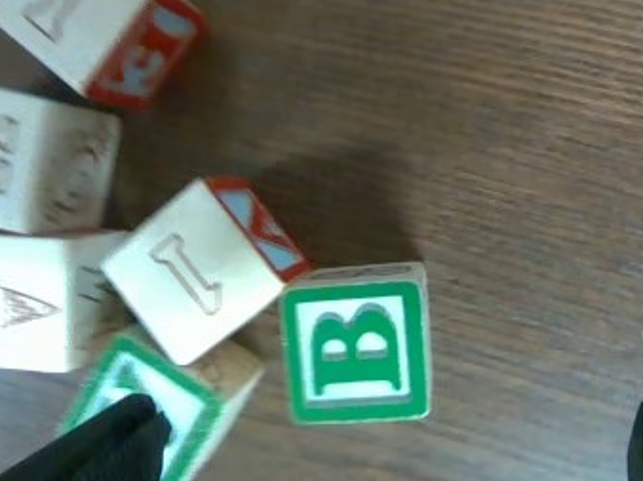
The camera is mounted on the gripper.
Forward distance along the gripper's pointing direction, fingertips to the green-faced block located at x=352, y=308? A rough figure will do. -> Around 0.04 m
